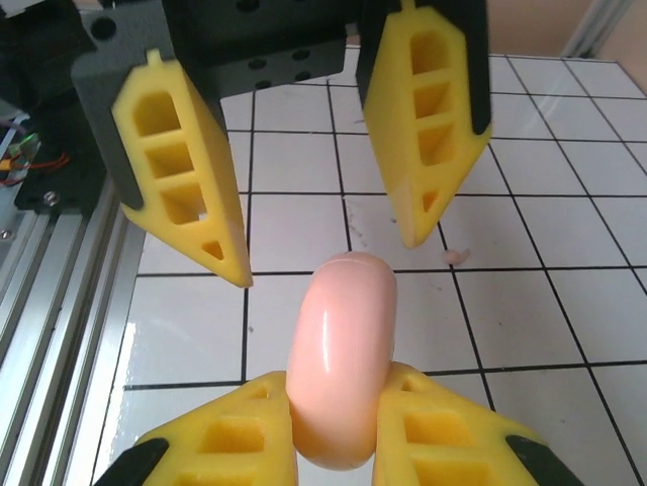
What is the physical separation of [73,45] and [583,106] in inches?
25.47

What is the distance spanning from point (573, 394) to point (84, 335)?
412 mm

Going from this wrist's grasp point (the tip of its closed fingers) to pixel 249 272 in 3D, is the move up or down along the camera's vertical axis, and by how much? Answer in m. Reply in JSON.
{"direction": "up", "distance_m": 0.027}

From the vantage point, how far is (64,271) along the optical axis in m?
0.35

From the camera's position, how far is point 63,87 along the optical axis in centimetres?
34.7

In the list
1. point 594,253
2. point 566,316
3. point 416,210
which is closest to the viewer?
point 416,210

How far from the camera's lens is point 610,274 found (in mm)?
411

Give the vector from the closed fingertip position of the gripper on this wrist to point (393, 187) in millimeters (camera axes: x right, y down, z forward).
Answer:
(20, -53, 31)

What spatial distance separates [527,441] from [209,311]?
0.32 m

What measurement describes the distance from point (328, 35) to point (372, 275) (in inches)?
3.65

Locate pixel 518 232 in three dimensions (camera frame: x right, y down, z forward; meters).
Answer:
(0.212, -0.016, 0.431)

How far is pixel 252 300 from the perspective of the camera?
35.6 cm

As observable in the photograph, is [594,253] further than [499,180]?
No

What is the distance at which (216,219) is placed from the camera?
0.11 meters

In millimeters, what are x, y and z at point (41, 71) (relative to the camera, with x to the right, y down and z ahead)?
(-236, -147, 332)

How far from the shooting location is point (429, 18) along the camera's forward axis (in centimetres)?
10.2

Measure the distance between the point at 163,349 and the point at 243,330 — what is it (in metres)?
0.07

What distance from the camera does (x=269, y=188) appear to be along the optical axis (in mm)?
432

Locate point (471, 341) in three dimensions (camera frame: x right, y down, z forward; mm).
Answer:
(132, 84, 354)

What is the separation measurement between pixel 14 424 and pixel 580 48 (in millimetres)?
943

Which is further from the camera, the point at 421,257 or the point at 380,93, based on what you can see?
the point at 421,257

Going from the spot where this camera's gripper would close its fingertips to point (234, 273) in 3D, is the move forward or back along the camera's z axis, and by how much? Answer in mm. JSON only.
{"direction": "forward", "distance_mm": 19}

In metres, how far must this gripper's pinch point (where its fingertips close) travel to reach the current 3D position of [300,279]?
0.28

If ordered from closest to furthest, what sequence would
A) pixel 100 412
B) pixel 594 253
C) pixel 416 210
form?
pixel 416 210 < pixel 100 412 < pixel 594 253

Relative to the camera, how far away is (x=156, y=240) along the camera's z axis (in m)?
0.38

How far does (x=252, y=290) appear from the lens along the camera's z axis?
0.36 metres

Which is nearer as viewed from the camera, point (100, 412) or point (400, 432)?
point (400, 432)
